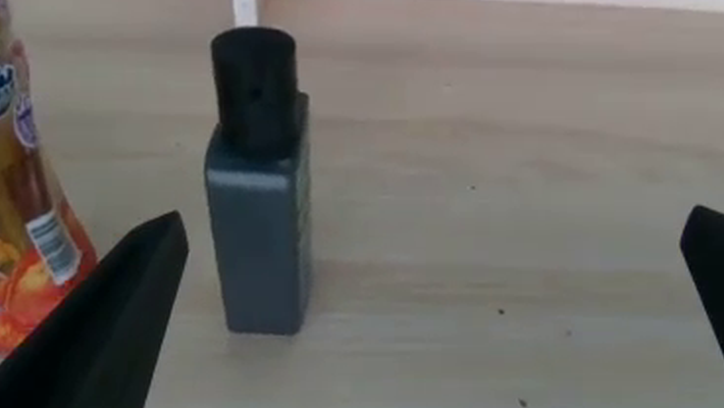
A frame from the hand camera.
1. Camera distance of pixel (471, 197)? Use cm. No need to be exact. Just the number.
40
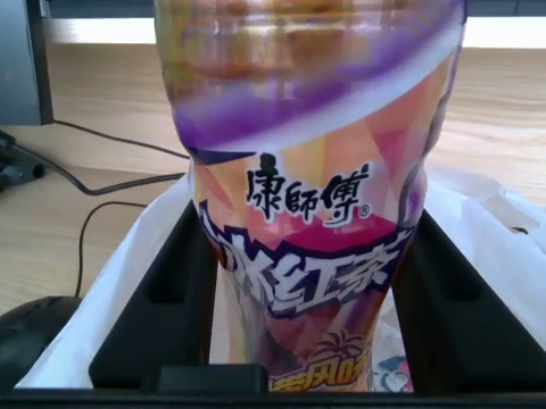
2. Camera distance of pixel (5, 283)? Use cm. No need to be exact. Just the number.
28
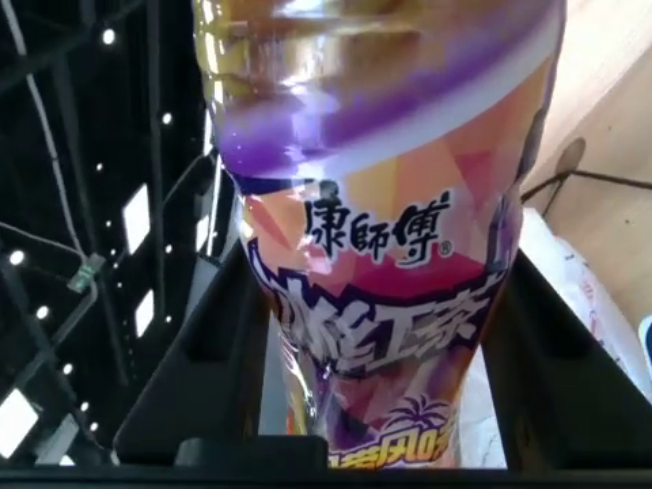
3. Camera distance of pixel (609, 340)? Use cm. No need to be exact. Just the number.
28
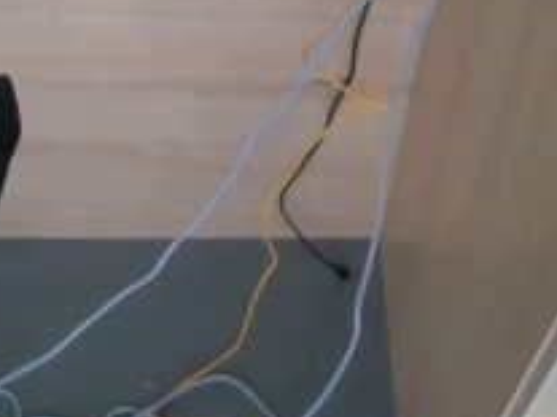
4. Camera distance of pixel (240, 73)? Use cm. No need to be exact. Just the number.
106
